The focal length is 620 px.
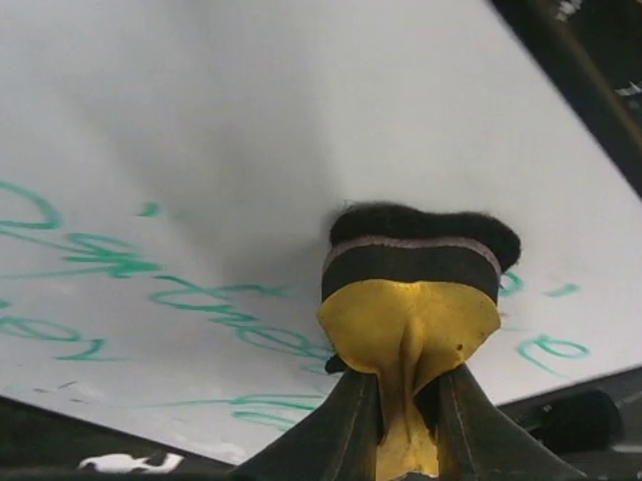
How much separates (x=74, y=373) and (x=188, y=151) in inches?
4.13

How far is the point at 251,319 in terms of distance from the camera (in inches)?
6.57

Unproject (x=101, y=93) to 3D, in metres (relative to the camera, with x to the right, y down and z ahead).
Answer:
(-0.035, -0.024, 0.110)

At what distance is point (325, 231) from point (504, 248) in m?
0.039

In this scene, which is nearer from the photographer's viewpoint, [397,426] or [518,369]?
[397,426]

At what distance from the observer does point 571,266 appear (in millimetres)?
132

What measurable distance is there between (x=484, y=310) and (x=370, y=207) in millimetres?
31

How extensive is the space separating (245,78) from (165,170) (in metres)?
0.028

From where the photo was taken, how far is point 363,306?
119mm

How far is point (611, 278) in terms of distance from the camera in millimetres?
134

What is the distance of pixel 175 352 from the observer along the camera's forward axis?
7.18 inches

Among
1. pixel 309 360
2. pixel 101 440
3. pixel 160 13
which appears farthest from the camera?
pixel 101 440

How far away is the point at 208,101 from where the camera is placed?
11.1 centimetres

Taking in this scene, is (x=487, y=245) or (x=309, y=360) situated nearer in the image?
(x=487, y=245)

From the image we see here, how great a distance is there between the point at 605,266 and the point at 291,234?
71 mm

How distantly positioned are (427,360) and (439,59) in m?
0.059

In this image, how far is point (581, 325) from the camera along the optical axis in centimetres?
15.0

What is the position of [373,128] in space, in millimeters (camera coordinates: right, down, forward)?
(10, -20, 111)

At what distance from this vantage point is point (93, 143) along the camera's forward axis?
0.392ft

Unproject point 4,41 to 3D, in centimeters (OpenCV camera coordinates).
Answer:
(-4.7, -3.0, 10.4)

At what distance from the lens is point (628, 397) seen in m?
0.302

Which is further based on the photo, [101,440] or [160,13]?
[101,440]

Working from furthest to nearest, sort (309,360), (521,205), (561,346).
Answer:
1. (309,360)
2. (561,346)
3. (521,205)
